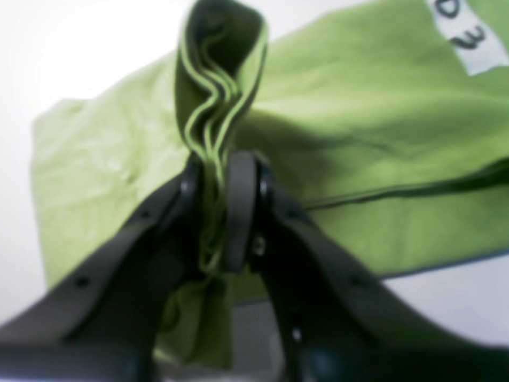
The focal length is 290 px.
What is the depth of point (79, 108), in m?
0.183
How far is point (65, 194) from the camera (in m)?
0.178
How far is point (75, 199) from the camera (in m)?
0.174
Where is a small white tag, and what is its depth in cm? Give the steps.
Pixel: (469, 33)
Endpoints: (451, 43), (483, 21)
Size in pixels = √((483 − 451)² + (43 − 21)²) = 39 px
Actual size ≈ 1.8 cm
Depth = focal length × actual size / size in pixels = 290 × 1.8 / 39 = 13.4 cm
